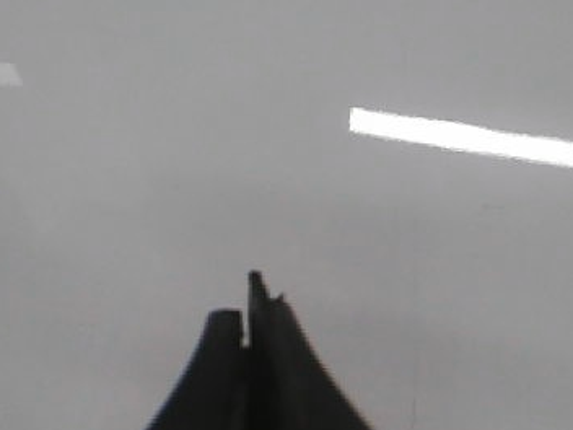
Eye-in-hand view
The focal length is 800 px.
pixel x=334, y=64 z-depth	36.5 cm.
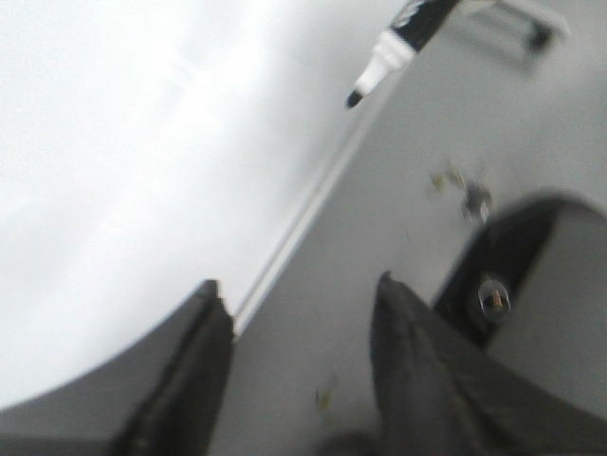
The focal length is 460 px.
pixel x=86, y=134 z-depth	26.3 cm.
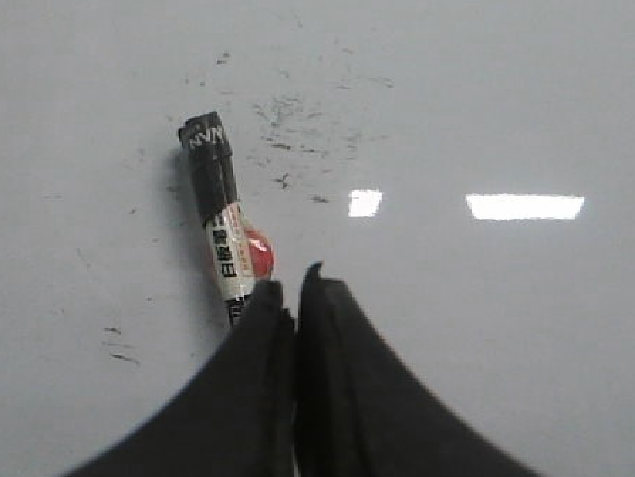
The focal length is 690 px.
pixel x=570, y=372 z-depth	32.4 cm.
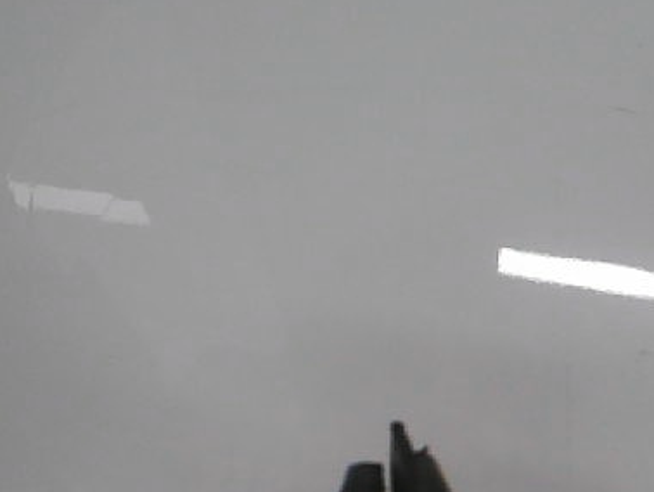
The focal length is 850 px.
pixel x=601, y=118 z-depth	35.6 cm.
